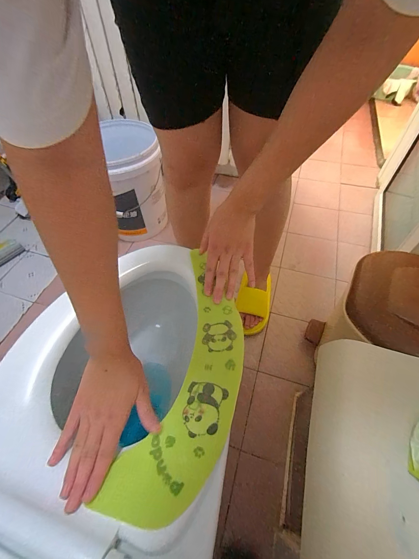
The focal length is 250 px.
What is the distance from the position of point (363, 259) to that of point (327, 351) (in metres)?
0.264

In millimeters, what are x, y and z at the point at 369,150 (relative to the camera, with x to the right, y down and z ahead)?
(885, -715, 1396)

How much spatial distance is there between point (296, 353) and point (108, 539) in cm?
62.8

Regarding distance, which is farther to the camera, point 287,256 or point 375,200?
point 375,200

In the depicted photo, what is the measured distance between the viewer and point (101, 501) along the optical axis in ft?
0.903

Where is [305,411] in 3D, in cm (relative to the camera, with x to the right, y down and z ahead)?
(25.1, 34.7, 66.1)

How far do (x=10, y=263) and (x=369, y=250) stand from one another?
1.443 meters

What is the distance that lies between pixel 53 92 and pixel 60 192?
9.4 cm

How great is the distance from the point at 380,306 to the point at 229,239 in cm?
33.6

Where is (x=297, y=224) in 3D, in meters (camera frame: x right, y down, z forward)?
(0.396, -0.247, 1.131)

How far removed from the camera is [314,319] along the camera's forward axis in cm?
80.2

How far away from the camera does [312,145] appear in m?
0.315

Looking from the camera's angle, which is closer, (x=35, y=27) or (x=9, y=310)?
(x=35, y=27)

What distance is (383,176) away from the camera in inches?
47.41

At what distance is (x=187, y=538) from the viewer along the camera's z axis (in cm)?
27.3

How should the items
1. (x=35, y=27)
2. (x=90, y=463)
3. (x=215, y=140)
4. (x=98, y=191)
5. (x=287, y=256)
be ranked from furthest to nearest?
(x=287, y=256), (x=215, y=140), (x=90, y=463), (x=98, y=191), (x=35, y=27)

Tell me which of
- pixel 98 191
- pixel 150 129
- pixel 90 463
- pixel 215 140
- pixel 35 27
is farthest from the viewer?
pixel 150 129

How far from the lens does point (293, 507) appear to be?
555 millimetres

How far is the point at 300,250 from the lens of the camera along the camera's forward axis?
1.039 metres

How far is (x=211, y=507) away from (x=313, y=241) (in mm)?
990

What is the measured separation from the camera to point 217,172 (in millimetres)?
604

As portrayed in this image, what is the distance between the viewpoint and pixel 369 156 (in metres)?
1.395

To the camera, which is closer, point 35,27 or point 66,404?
point 35,27
